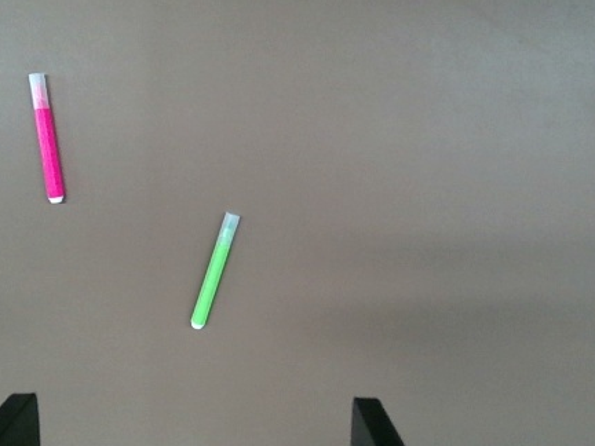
Which side of the magenta-pink pen near column 54, row 181, right or left from the camera's view, can a gripper come in from sideways with no risk of bumping the green pen near column 230, row 220?
1: right 2: left
2
Suppose the robot picks up the magenta-pink pen near column 54, row 181, then the green pen near column 230, row 220. Which way does its hand move between the picks, right or left?
1: left 2: right
2
